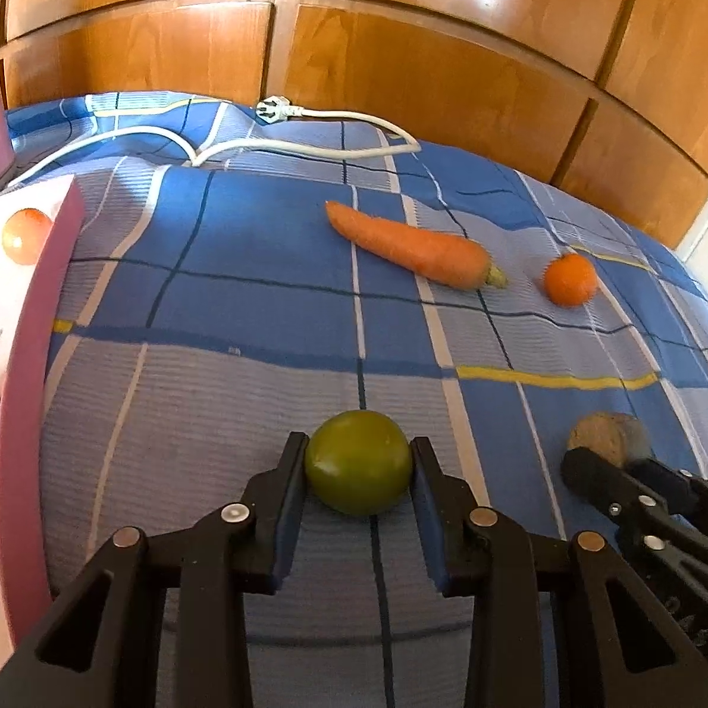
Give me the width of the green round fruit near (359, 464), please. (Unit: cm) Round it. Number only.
3
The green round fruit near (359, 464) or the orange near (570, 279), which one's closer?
green round fruit
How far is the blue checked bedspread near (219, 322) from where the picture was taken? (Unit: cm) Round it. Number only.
15
